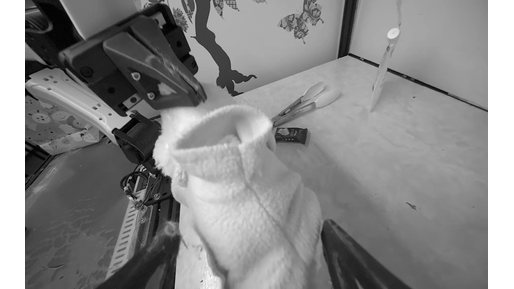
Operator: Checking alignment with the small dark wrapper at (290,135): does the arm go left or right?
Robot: Looks like right.
